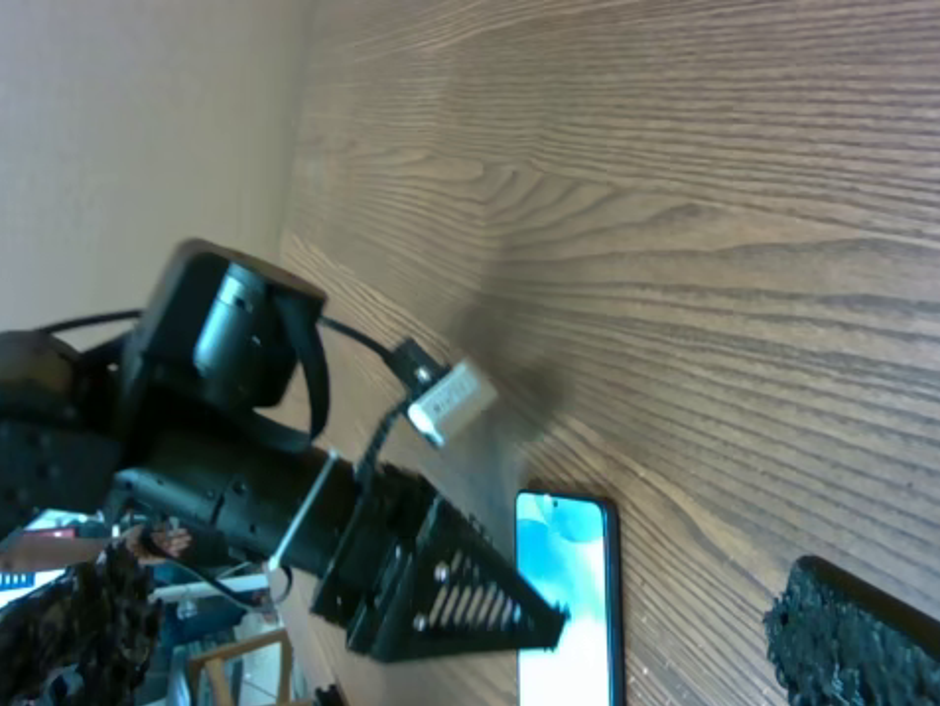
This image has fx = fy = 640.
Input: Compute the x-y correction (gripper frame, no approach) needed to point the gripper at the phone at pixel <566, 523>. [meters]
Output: 0.044m to the right; 0.139m down.
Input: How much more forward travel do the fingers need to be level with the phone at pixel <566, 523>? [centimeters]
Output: About 18.4cm.
